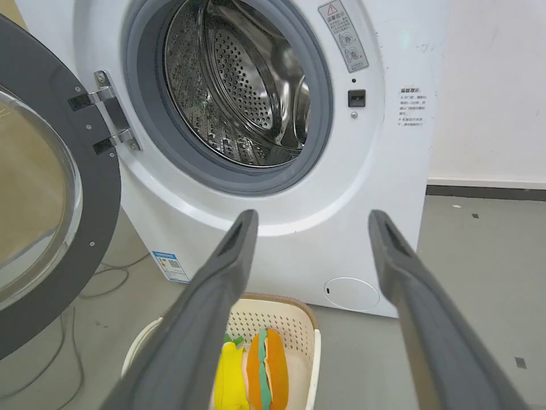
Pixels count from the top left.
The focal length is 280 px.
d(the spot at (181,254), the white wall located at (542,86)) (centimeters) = 100.6
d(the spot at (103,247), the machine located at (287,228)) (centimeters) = 31.8
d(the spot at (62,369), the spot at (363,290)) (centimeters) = 70.2
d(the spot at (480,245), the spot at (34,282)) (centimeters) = 92.2
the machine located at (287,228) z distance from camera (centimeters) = 51.9
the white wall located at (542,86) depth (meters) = 0.621
